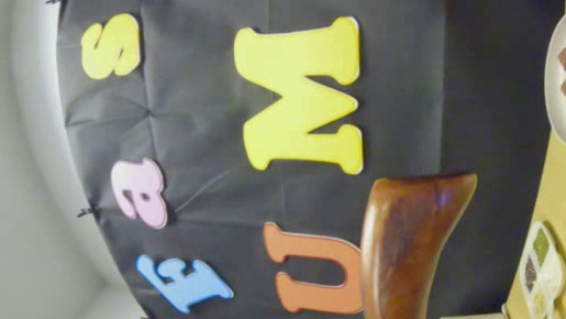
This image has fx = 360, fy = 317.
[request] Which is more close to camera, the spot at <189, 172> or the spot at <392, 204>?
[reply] the spot at <392, 204>
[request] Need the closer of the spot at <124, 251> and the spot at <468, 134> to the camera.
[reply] the spot at <468, 134>
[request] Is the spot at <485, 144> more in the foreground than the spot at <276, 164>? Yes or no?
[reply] yes
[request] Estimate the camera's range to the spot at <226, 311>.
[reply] approximately 103.9 cm
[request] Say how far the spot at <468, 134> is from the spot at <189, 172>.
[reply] approximately 68.3 cm
